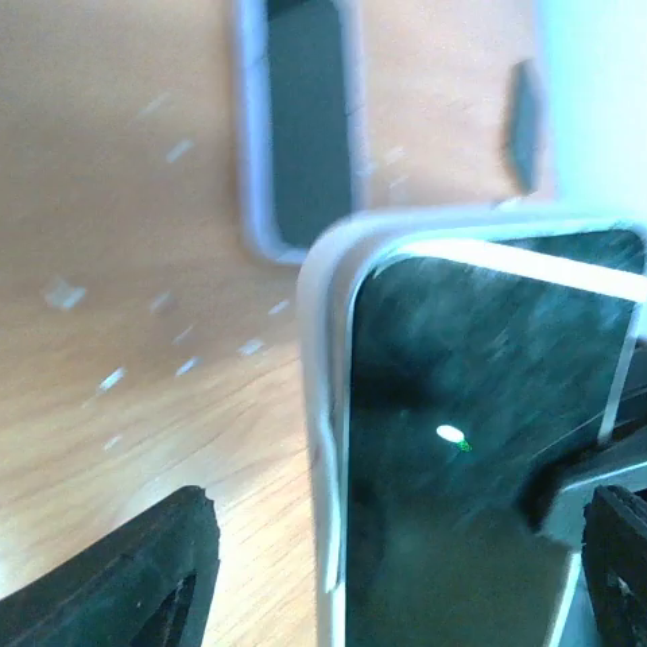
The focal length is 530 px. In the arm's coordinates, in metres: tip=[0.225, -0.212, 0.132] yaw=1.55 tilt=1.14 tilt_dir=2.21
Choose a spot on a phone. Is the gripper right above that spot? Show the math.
Phone: at (468, 330)
Where the gripper would land: (344, 511)
Gap right in the image ≈ 0.002 m
Gap up in the image ≈ 0.034 m
Image right, in the arm's axes = (cos(yaw), sin(yaw)) = (cos(1.55), sin(1.55)) = (0.021, 1.000)
Image up, in the arm's axes = (-sin(yaw), cos(yaw)) = (-1.000, 0.021)
Move = gap right · image right + gap up · image up = 0.002 · (0.021, 1.000) + 0.034 · (-1.000, 0.021) = (-0.034, 0.003) m
New position = tip + move = (0.225, -0.212) + (-0.034, 0.003) = (0.191, -0.209) m
Length of the move = √((-0.034)² + 0.003²) = 0.034 m
Lined up (within 0.02 m)? 0.034 ≥ 0.02, so no
